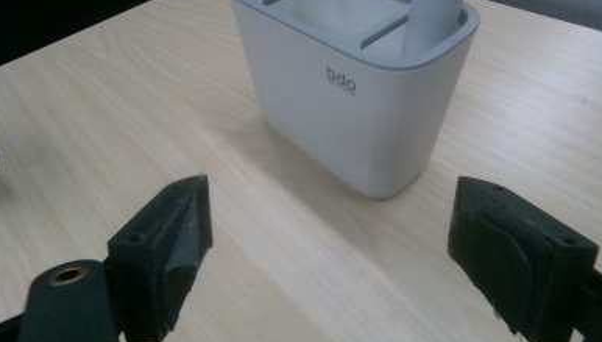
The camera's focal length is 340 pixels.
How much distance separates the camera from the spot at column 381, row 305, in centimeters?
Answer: 19.5 cm
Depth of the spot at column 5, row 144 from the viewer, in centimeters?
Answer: 30.7 cm
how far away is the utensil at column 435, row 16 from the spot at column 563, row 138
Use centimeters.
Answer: 17.6 cm
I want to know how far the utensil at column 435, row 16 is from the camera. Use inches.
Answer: 6.4 in
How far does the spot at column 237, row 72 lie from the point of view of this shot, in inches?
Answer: 13.7 in
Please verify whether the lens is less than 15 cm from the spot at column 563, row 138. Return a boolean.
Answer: false
